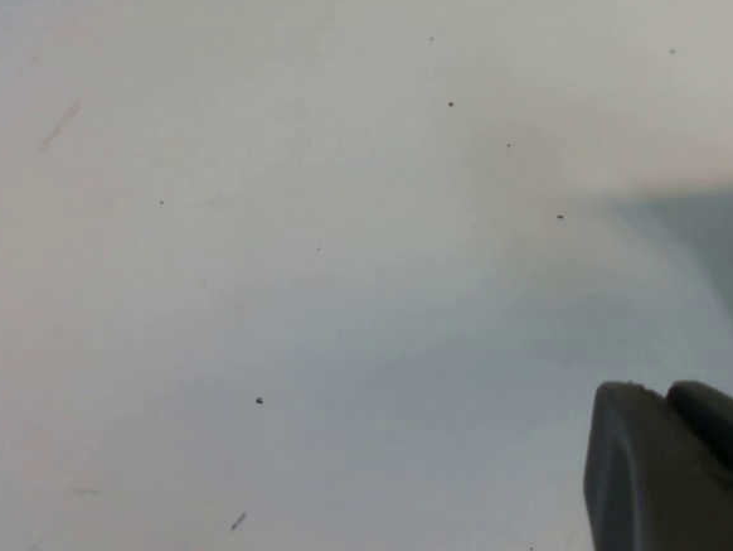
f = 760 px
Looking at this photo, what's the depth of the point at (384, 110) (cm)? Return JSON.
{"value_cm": 41.4}
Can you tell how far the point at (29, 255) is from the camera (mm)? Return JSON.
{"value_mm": 365}
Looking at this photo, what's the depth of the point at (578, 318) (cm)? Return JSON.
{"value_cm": 30.9}
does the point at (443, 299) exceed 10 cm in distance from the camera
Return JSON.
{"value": true}
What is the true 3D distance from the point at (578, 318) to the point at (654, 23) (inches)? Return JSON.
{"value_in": 8.9}
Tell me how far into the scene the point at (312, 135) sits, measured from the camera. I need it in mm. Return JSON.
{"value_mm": 406}
